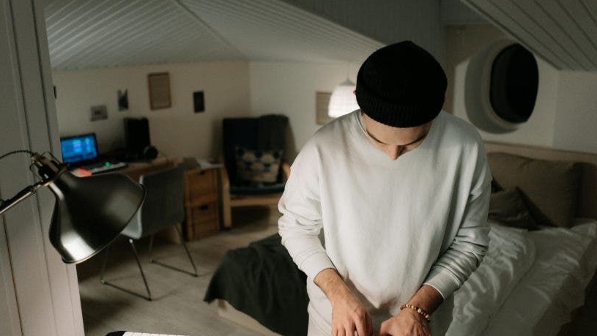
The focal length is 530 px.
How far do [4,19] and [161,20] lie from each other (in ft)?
8.42

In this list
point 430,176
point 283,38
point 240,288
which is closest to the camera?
point 430,176

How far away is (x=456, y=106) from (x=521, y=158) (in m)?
0.72

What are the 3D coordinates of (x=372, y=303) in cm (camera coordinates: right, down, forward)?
(18, 33, 128)

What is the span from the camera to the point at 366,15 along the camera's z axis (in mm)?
3454

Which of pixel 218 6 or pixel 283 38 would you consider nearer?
pixel 218 6

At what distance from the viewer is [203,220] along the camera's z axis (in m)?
4.95

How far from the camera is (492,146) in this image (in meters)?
4.22

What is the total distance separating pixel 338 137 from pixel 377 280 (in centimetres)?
35

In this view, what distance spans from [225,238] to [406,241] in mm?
3865

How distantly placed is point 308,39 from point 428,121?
3209mm

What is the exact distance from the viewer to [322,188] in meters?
1.24

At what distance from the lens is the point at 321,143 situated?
4.11ft

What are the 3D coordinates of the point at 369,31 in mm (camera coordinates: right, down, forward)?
(469, -898, 3493)

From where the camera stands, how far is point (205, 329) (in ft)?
11.2

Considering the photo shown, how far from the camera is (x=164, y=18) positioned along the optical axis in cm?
370

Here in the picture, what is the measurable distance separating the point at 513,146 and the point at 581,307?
1341mm

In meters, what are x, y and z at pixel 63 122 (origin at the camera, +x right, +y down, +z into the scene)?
(-1.94, -0.38, 4.37)

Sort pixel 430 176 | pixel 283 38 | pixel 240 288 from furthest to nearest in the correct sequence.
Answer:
pixel 283 38, pixel 240 288, pixel 430 176

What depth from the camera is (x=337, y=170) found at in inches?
48.5

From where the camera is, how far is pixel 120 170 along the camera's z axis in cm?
425

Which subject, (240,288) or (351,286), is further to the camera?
(240,288)

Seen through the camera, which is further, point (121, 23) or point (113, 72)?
point (113, 72)
